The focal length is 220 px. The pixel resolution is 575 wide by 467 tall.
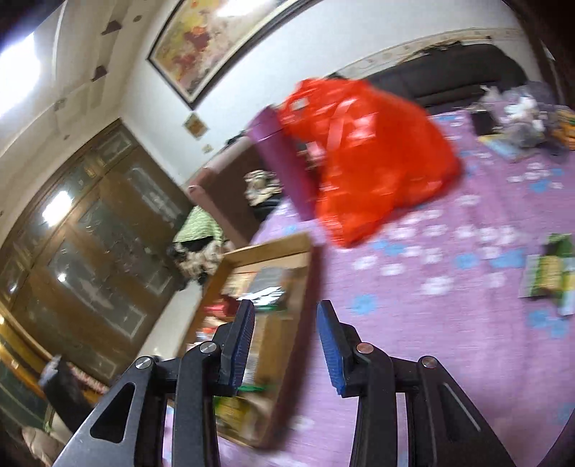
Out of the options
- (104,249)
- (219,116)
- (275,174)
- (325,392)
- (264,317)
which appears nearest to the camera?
(325,392)

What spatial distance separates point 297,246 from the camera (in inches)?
13.90

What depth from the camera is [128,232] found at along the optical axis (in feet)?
8.13

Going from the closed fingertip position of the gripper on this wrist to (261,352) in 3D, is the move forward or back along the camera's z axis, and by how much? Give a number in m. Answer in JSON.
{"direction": "forward", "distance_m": 0.090}

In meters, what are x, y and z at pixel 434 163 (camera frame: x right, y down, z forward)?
(0.202, -0.113, 0.231)

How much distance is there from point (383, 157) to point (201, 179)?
3.960 feet

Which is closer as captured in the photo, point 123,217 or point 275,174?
point 275,174

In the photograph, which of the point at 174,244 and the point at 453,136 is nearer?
the point at 453,136

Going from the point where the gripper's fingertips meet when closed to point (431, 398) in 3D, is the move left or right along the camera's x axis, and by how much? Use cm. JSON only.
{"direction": "right", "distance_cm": 4.7}

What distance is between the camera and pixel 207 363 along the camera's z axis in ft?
0.23

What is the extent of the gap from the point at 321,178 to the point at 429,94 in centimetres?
114.5

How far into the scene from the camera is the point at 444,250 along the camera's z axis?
202 millimetres

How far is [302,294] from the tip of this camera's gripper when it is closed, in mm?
146

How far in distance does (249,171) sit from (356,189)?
1323mm

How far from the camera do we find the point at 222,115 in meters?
1.86

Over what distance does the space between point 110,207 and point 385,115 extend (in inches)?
127.78

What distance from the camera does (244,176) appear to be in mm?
1435

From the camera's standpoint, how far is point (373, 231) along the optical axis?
0.29m

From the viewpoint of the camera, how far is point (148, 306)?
2576mm

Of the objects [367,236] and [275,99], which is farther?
[275,99]

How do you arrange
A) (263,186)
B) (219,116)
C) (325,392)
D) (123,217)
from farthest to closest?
1. (123,217)
2. (219,116)
3. (263,186)
4. (325,392)

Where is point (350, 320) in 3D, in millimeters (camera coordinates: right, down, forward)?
(74, 81, 228)

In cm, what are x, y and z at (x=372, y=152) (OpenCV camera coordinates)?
(10.9, -11.8, 24.0)

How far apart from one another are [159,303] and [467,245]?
3.29 metres

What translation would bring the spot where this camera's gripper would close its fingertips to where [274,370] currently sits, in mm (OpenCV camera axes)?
(-11, 88, 70)

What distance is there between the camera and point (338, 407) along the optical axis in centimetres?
16.3

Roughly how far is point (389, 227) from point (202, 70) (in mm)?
2231
